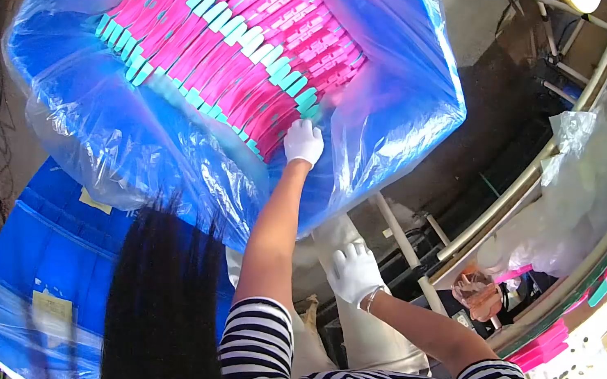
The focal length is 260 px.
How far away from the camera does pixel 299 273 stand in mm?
1470

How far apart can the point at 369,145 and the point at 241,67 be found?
13.97 inches

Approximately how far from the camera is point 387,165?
0.42 metres

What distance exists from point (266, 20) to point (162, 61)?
0.25m

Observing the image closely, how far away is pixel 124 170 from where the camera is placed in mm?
330

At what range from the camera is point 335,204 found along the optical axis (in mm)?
465

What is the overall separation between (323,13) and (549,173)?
24.50 inches

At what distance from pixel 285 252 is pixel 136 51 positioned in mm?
531

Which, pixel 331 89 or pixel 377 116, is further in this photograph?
pixel 331 89

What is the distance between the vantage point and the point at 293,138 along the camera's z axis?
0.56m

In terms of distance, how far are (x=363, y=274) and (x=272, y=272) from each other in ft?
0.70

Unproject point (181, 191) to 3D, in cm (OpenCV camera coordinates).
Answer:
(-21.7, 0.4, 41.4)

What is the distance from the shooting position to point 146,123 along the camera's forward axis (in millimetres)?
374

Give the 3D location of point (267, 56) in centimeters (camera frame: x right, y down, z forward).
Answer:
(-8.5, -29.4, 50.9)

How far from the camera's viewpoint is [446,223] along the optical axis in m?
1.27

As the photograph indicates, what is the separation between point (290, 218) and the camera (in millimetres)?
417

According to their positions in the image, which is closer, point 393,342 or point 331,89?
point 393,342

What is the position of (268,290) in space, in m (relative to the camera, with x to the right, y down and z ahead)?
(-0.047, 0.130, 0.310)

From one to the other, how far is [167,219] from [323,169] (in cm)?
32.9

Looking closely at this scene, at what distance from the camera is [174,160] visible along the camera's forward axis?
0.41 m
